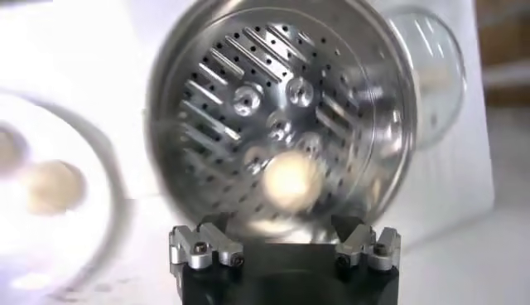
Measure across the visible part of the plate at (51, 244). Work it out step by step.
Real span: about 28.4 cm
Opposite edges: (56, 116), (56, 289)
Apparent span = 289 - 116 = 173 px
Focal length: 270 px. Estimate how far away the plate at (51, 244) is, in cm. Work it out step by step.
Depth = focal length * real span / apparent span = 270 * 28.4 / 173 = 44.3 cm
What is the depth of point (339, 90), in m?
0.376
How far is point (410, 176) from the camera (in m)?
0.610
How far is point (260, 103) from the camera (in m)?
0.356
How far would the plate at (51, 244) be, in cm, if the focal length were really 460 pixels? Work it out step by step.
Depth = focal length * real span / apparent span = 460 * 28.4 / 173 = 75.5 cm
